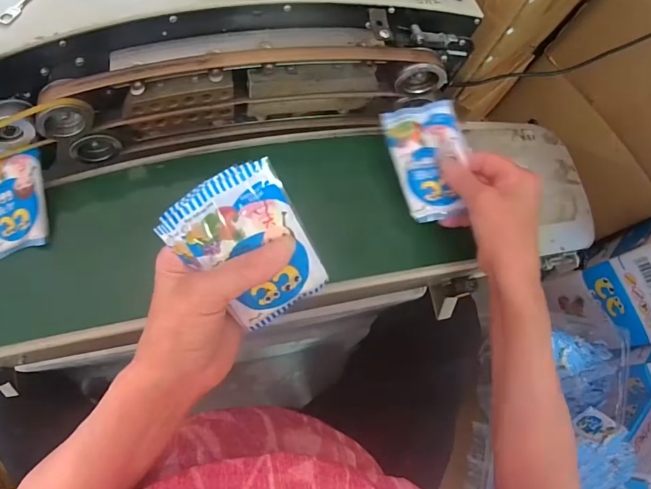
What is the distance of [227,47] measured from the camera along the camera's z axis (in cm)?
31.1

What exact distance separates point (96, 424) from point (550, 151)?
525 mm

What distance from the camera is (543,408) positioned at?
0.288 meters

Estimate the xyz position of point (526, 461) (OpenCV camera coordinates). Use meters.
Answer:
(0.163, 0.164, 0.280)

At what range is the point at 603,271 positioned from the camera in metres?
0.835

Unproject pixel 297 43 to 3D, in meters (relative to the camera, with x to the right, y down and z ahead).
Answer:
(-0.020, -0.166, 0.325)

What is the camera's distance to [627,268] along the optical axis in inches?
29.78

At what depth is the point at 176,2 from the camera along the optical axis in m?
0.277

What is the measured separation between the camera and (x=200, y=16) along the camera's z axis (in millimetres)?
294

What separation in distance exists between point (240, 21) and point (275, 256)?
0.199 m

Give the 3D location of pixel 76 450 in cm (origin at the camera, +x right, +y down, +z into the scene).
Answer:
(-16.8, 13.3, 22.8)

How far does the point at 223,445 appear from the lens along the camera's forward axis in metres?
0.315

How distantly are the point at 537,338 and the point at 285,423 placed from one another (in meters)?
0.226

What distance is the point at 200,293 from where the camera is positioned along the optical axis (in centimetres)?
23.9

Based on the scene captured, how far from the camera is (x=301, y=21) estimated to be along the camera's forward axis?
0.327 metres
